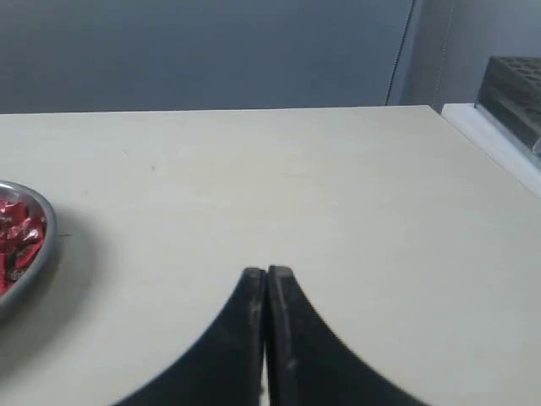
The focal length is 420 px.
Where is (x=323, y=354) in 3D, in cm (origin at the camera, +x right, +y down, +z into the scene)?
(0.9, 3.0, 7.3)

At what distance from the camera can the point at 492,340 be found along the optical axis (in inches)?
12.84

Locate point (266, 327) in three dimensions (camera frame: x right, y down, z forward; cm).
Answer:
(-0.1, 3.2, 9.3)

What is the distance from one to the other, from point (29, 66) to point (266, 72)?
478mm

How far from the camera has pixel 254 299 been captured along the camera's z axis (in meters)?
0.10

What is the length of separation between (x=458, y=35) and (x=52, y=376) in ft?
2.88

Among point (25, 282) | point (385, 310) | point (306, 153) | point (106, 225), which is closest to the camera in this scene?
point (25, 282)

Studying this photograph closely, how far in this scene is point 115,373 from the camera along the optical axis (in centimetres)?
29.3

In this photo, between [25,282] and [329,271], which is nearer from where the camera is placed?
[25,282]

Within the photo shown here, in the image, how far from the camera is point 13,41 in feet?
2.65

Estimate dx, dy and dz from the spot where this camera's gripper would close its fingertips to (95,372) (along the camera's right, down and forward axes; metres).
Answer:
(-0.121, 0.099, 0.173)

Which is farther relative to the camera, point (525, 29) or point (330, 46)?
point (330, 46)

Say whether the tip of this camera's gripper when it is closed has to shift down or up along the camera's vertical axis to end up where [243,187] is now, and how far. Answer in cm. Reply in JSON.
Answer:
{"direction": "up", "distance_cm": 3.0}

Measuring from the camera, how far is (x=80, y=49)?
32.80 inches

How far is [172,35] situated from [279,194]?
52.0cm

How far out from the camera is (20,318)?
329mm

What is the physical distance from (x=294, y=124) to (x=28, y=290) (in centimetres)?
41.2

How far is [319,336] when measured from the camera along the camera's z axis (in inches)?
3.15

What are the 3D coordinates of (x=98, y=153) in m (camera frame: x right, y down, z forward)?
(-0.222, -0.042, 0.545)

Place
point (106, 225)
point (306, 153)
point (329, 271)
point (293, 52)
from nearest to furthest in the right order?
point (329, 271) → point (106, 225) → point (306, 153) → point (293, 52)

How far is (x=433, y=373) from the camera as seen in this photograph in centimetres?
30.1

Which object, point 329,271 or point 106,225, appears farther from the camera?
point 106,225

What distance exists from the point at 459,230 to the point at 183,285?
11.21 inches

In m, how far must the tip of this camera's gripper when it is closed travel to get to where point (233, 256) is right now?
0.28

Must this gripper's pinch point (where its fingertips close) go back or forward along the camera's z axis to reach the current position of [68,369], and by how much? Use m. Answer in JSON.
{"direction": "forward", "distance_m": 0.175}

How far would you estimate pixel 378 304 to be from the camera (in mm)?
351

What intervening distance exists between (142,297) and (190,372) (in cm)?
30.4
